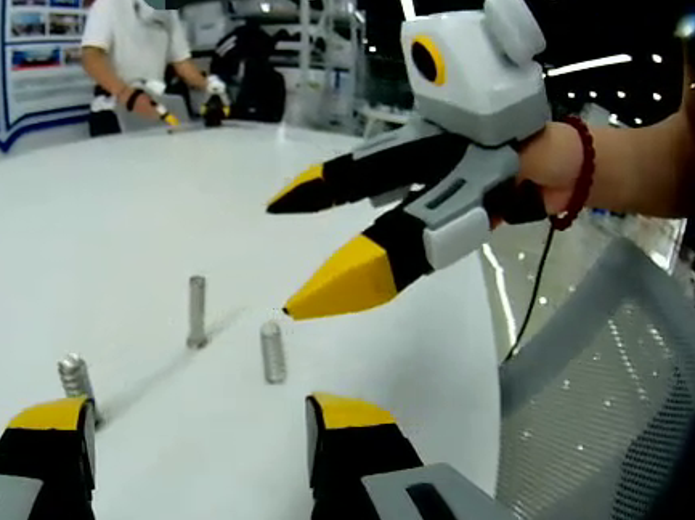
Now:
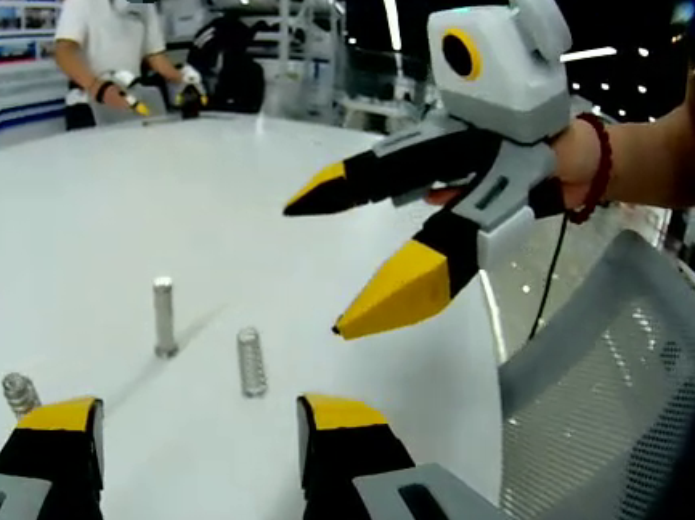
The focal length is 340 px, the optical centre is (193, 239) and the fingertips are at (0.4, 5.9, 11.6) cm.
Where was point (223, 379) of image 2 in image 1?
[247, 369]
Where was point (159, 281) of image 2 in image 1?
[194, 276]
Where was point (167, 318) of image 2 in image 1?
[199, 312]
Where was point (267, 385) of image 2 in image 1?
[287, 375]
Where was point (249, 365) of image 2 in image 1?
[271, 356]
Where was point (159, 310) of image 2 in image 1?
[193, 304]
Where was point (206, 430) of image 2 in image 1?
[231, 413]
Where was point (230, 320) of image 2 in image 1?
[254, 315]
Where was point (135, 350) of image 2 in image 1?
[167, 342]
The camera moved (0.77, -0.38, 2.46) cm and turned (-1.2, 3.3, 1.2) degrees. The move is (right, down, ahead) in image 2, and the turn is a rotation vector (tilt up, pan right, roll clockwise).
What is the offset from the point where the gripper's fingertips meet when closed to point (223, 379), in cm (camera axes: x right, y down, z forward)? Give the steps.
Match in image 1: (247, 369)
Lens distortion: small
With the camera's turn undone = (247, 369) rotated by (1.2, -3.3, -1.2) degrees = (229, 359)
Shift in y = 359 - 379 = -20 px
Pixels from centre = 359 - 239 = 120 px
Depth = (focal length * move down - pixels from centre * move ahead) / shift = (340 * (-0.38) - 120 * 2.46) / (-20) = (-129.2 - 295.2) / (-20) = -424.4 / (-20) = 21.2 cm
Right of the camera ~ 2.0 cm
Down from the camera ~ 9.3 cm
Offset = (right, down, depth) - fingertips = (2.0, 9.3, 21.2) - (0.4, 5.9, 11.6) = (1.6, 3.4, 9.6) cm
If I closed now, would that point be between the fingertips? no
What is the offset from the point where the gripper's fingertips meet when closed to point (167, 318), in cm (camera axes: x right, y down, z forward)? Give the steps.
Match in image 1: (199, 312)
Lens distortion: small
With the camera's turn undone = (199, 312) rotated by (1.2, -3.3, -1.2) degrees = (181, 305)
Shift in x = 181 - 167 = 14 px
Pixels from centre = 181 - 193 = -12 px
Depth = (focal length * move right - pixels from centre * move ahead) / shift = (340 * 0.77 - (-12) * 2.46) / 14 = (261.8 - (-29.52)) / 14 = 291.32 / 14 = 20.8 cm
Right of the camera = (x - centre x) * depth / focal length = (167 - 193) * 20.8 / 340 = -1.6 cm
Down from the camera = (y - centre y) * depth / focal length = (318 - 239) * 20.8 / 340 = 4.8 cm
Offset = (right, down, depth) - fingertips = (-1.6, 4.8, 20.8) - (0.4, 5.9, 11.6) = (-2.0, -1.1, 9.2) cm
If I closed now, would that point be between the fingertips? no
